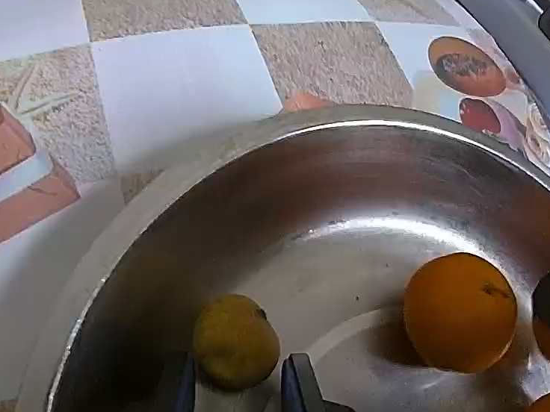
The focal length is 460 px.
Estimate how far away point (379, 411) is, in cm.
13.6
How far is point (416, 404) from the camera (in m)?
0.14
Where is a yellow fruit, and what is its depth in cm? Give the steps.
Position in the image: (235, 344)
Edge pixels: (210, 301), (257, 383)
Size in the image = √((257 - 210)² + (383 - 301)²) = 95 px
Real size ≈ 2.6 cm
Distance = focal length · real size / size in the image = 460 · 2.6 / 95 = 12.6 cm
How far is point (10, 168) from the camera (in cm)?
14.0
